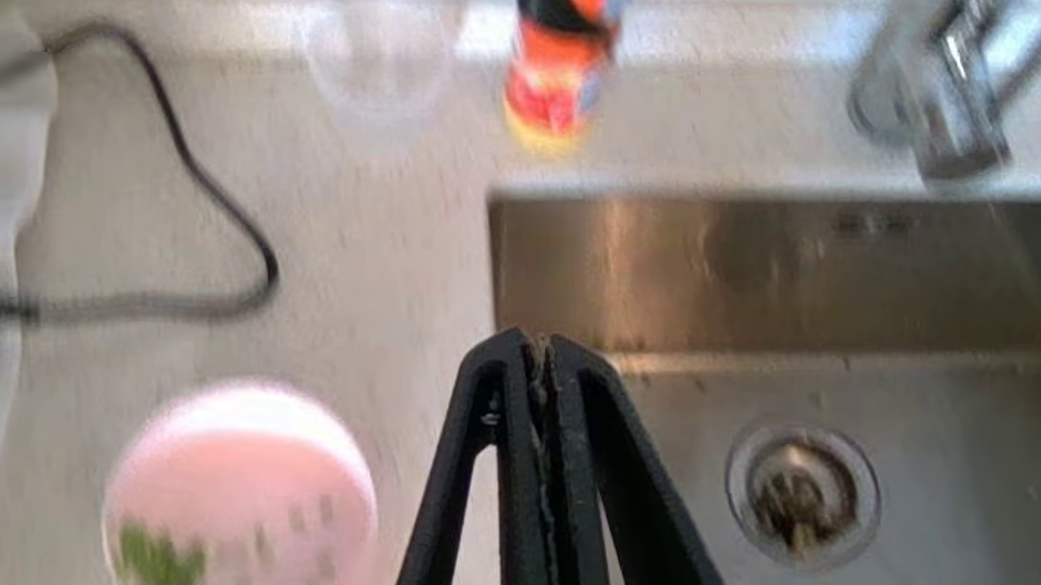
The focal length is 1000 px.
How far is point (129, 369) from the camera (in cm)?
50.9
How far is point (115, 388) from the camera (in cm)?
50.5
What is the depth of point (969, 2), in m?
0.494
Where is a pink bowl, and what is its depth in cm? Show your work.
Pixel: (242, 522)
Edges: (103, 539), (376, 509)
Apparent size = sqrt((376 - 103)^2 + (539 - 509)^2) = 275 px
Physical size: about 12.3 cm
Depth = focal length * physical size / apparent size = 1000 * 12.3 / 275 = 44.7 cm
